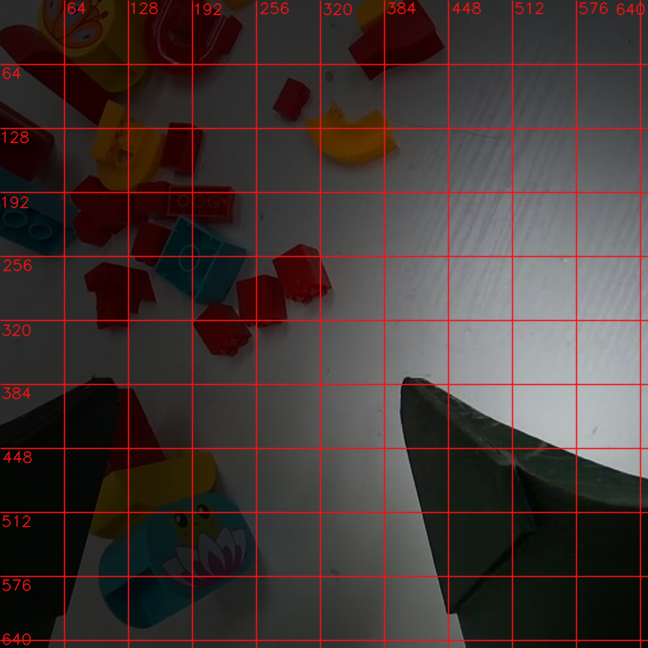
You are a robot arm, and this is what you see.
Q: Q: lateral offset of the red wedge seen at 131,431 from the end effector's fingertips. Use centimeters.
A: I'd say 5.6 cm to the left.
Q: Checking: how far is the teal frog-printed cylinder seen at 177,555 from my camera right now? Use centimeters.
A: Roughly 20.4 cm from the viewpoint.
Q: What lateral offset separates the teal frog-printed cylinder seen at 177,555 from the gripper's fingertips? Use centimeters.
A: Should be 3.2 cm to the left.
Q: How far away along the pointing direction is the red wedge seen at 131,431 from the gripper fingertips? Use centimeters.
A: That'd be 2.9 cm.
